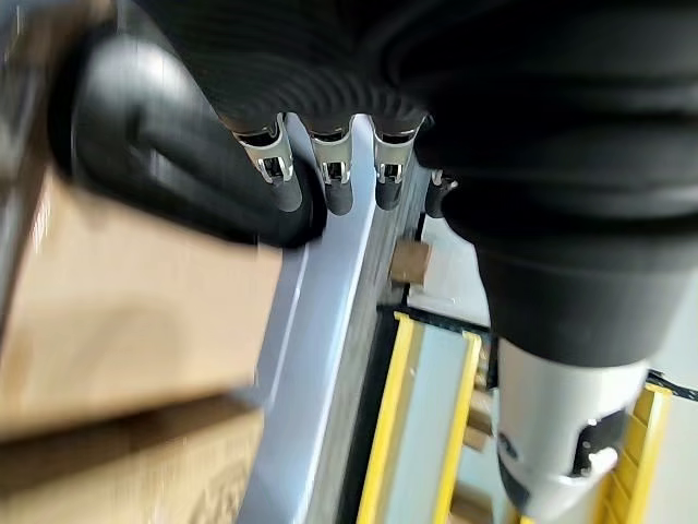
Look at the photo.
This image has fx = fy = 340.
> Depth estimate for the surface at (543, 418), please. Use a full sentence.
From the viewpoint of this photo, the surface at (543, 418) is 7.2 cm away.
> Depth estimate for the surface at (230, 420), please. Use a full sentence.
From the viewpoint of this photo, the surface at (230, 420) is 38.5 cm away.
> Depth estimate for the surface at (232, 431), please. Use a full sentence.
From the viewpoint of this photo, the surface at (232, 431) is 38.7 cm away.
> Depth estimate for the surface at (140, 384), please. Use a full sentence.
From the viewpoint of this photo, the surface at (140, 384) is 31.1 cm away.
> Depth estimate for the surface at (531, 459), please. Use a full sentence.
From the viewpoint of this photo, the surface at (531, 459) is 7.8 cm away.
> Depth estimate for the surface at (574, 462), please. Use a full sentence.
From the viewpoint of this photo, the surface at (574, 462) is 7.5 cm away.
